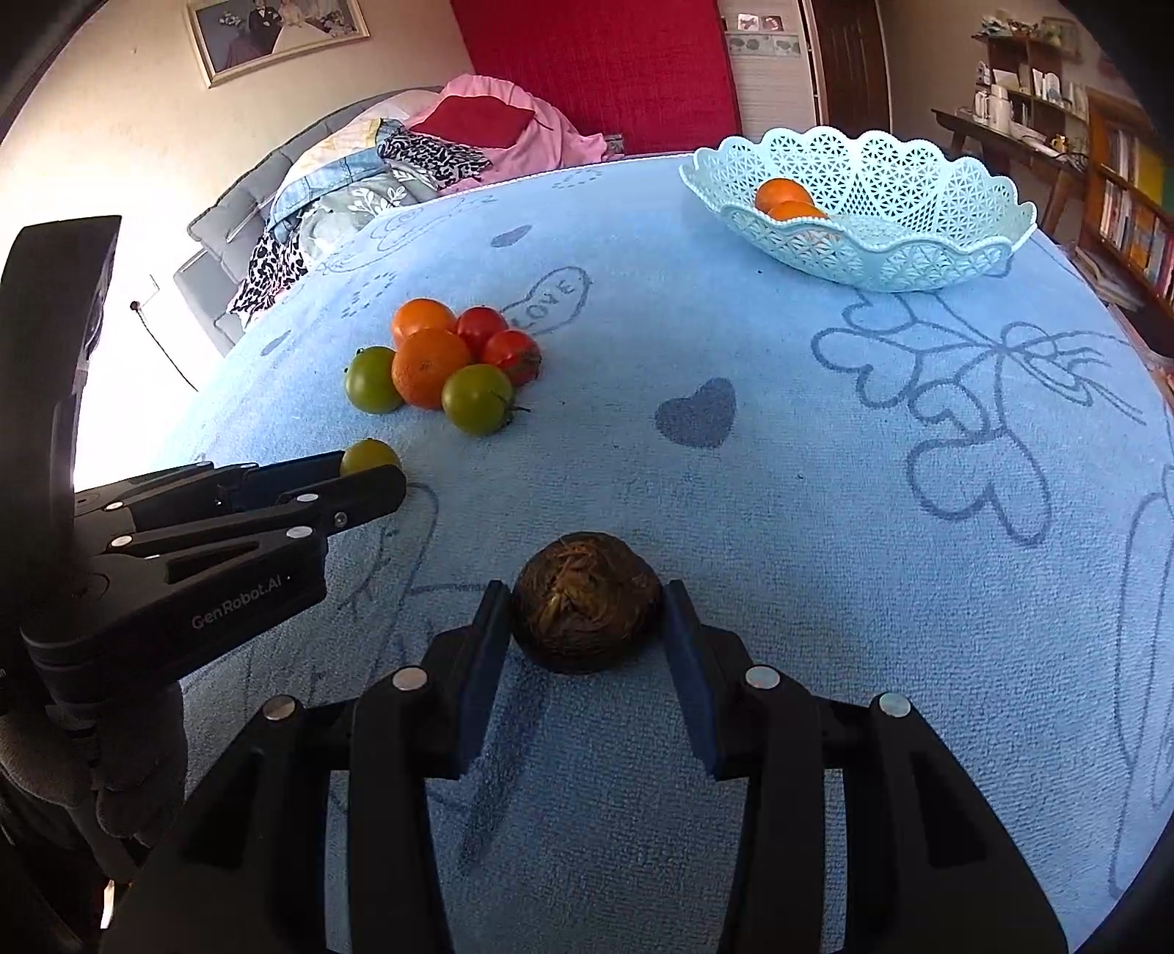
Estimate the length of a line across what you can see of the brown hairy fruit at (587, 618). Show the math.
Real size ≈ 3.8 cm
Endpoints: (587, 532), (587, 673)
Size in pixels = 673 - 532 = 141 px
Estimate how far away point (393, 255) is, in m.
0.38
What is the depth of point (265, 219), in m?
1.21
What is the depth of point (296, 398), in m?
0.26
